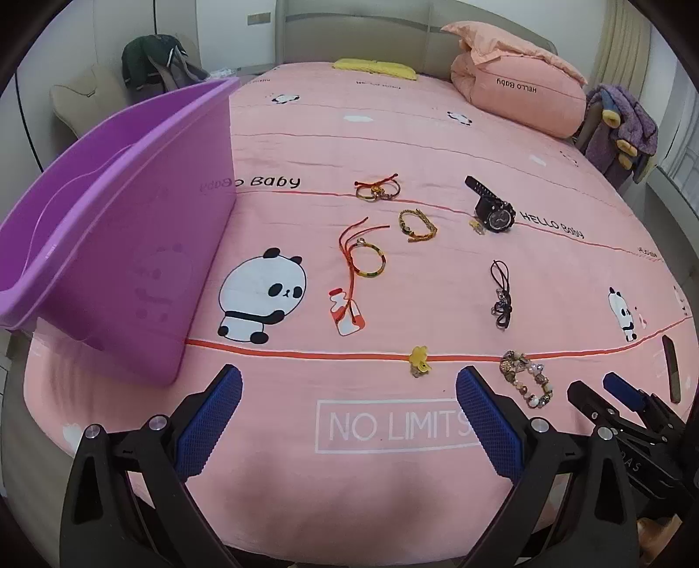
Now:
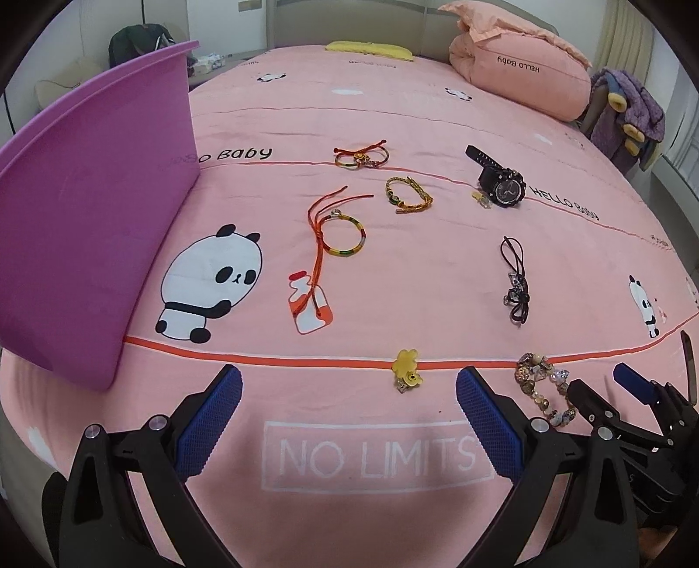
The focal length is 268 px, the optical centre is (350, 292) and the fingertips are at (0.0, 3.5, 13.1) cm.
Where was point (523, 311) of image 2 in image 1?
[506, 319]
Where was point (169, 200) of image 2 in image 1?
[216, 223]
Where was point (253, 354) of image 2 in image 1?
[306, 351]
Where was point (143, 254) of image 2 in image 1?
[196, 269]
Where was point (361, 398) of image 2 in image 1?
[388, 381]
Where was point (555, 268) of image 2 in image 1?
[537, 284]
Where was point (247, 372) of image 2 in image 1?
[302, 365]
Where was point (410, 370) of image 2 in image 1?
[422, 361]
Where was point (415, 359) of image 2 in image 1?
[426, 353]
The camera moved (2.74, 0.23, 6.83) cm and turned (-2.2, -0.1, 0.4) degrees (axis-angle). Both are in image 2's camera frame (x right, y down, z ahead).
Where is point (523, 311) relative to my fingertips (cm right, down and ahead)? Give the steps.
In image 1: (506, 319)
Lens distortion: noticeable, but triangulation still works here
Corrected for the turn = (506, 319) rotated by (2.2, 0.1, -0.4) degrees = (506, 308)
Parallax in x = 506 - 523 = -17 px
Pixels from centre = 506 - 350 = 156 px
Depth = (focal length * move right - pixels from centre * move ahead) / parallax = (268 * 2.74 - 156 * 6.83) / (-17) = (734.32 - 1065.48) / (-17) = -331.16 / (-17) = 19.5 cm
Right of the camera: about 14.8 cm
Down from the camera: about 1.7 cm
Offset = (right, down, depth) - fingertips = (14.8, 1.7, 19.5) - (0.0, 3.5, 13.1) = (14.8, -1.8, 6.4) cm
Between the fingers? no
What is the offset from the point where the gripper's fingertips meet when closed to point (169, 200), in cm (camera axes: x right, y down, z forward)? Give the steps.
In image 1: (216, 223)
Lens distortion: too large to triangulate
Estimated depth: about 22.5 cm
Right of the camera: about -19.2 cm
Down from the camera: about -9.7 cm
Offset = (right, down, depth) - fingertips = (-19.2, -9.7, 22.5) - (0.0, 3.5, 13.1) = (-19.2, -13.2, 9.4) cm
Between the fingers? no
